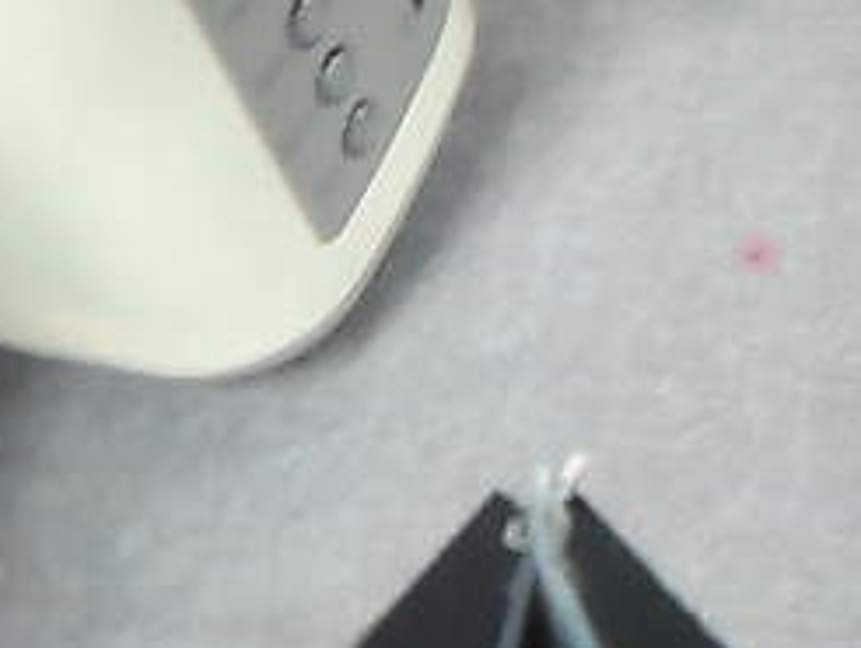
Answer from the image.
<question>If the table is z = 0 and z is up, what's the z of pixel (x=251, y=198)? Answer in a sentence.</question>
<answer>Its height is 3.2 in.</answer>
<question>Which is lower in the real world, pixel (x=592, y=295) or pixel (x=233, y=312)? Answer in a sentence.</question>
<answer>It's pixel (x=592, y=295).</answer>
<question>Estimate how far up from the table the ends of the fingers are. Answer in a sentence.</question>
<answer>I'd estimate 9.1 in.</answer>
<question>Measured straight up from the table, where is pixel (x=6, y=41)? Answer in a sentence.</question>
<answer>Its height is 6.0 in.</answer>
